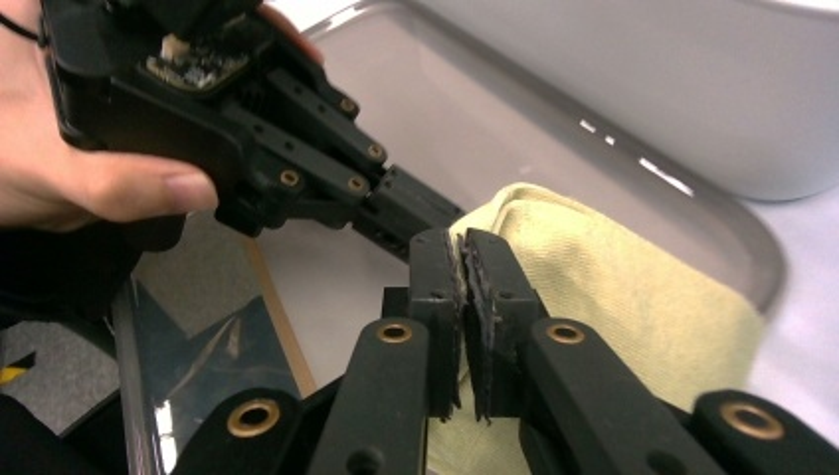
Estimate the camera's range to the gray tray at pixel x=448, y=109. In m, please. The gray tray at pixel x=448, y=109 sits about 0.235m away.
